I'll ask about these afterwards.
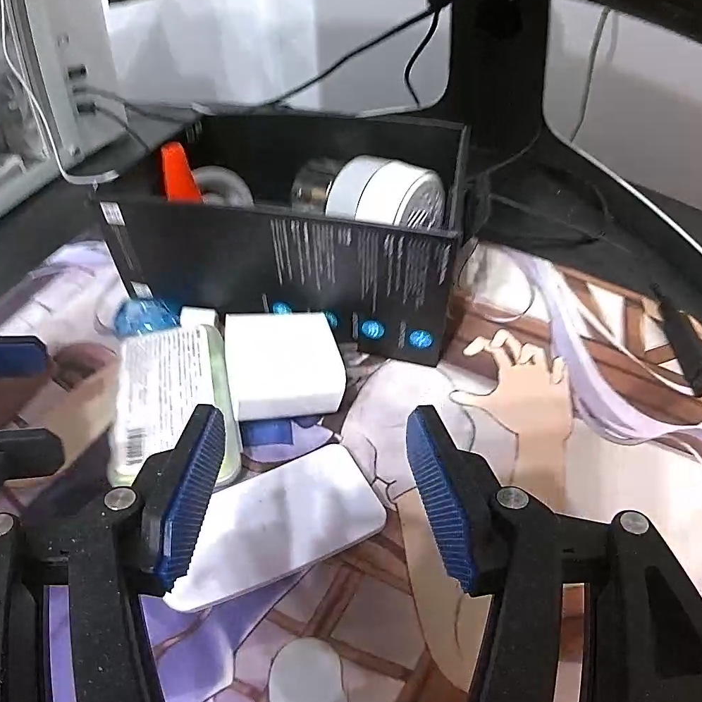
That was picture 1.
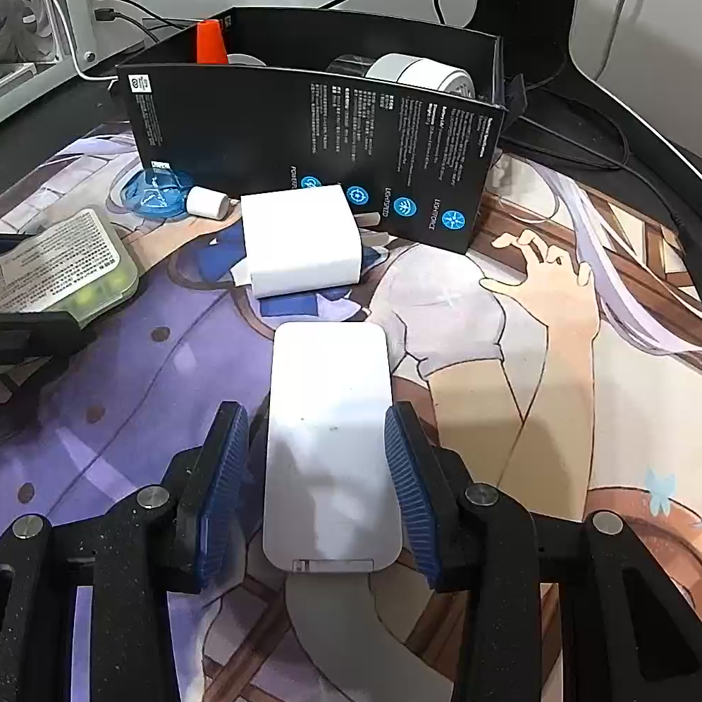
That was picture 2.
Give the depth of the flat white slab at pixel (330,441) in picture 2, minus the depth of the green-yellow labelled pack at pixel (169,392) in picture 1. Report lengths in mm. -43 mm
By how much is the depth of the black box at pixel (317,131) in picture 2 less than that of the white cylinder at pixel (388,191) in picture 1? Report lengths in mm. 34 mm
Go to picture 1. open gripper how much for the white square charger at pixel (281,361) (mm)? 46 mm
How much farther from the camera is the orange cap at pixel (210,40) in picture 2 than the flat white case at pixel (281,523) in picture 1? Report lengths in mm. 23 mm
